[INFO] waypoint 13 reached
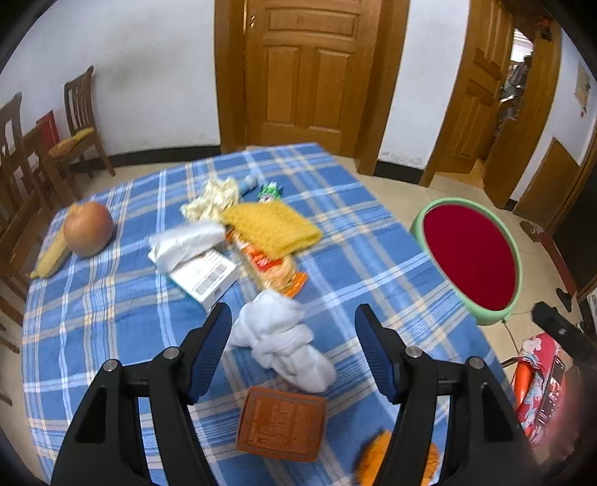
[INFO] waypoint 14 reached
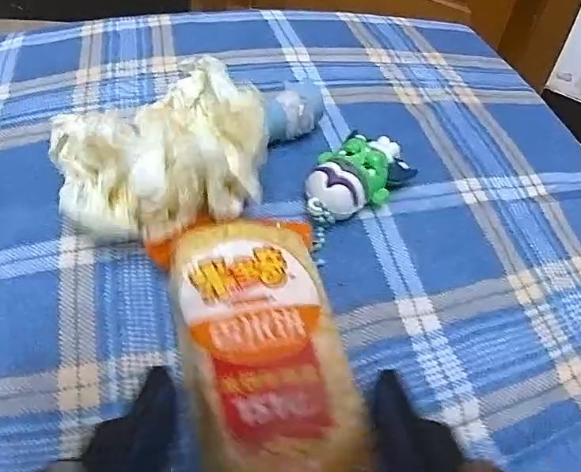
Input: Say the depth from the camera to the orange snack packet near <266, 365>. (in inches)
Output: 4.3 inches from the camera.
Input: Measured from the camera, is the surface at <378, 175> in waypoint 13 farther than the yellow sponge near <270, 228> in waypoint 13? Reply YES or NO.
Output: YES
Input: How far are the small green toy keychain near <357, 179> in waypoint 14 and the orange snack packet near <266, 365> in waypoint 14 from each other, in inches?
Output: They're about 3.0 inches apart.
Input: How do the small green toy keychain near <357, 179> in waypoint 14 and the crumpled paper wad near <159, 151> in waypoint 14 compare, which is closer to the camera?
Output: I'd say the crumpled paper wad.
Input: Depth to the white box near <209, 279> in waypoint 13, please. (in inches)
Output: Around 7.5 inches.
